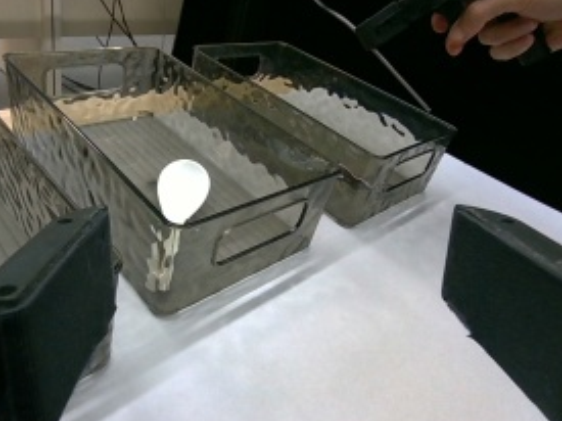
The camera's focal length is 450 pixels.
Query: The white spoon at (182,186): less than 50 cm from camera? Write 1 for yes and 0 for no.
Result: 1
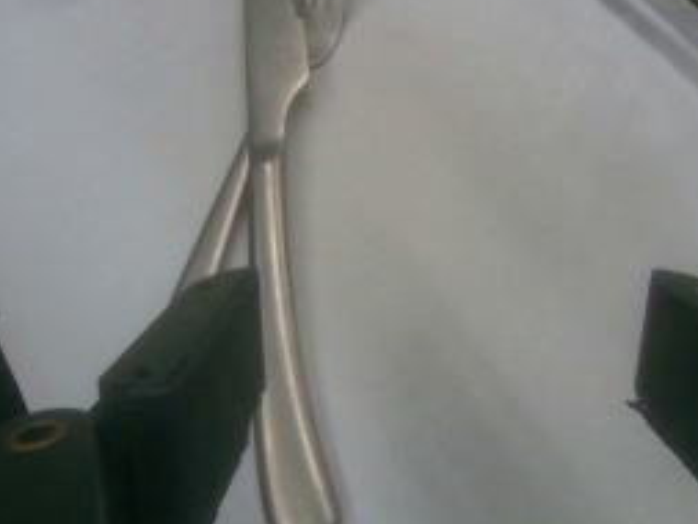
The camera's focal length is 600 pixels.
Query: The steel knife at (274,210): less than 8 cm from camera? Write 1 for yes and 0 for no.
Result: 0
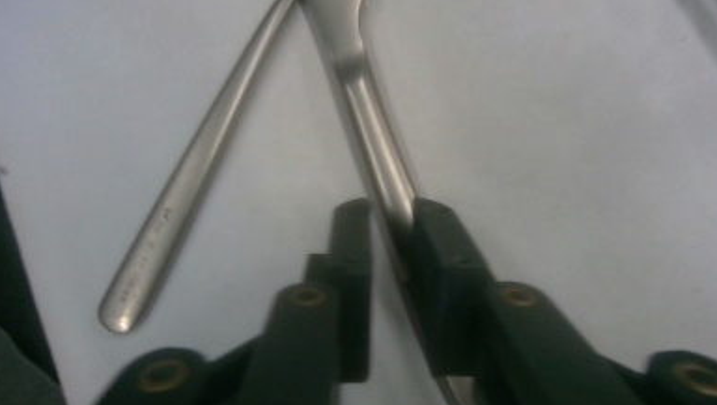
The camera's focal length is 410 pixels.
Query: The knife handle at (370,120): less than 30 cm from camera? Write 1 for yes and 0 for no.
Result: 1
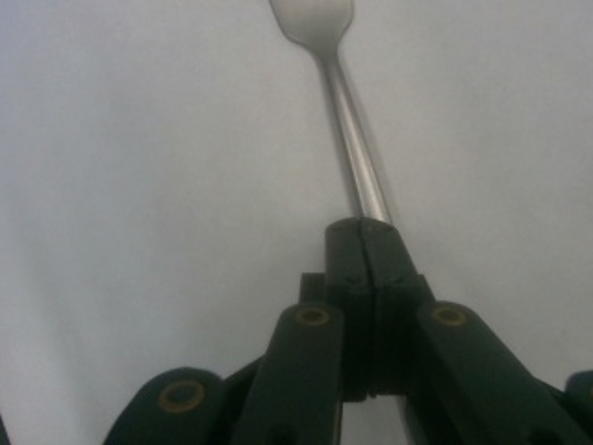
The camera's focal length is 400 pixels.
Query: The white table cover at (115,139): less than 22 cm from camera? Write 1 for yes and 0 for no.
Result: 1
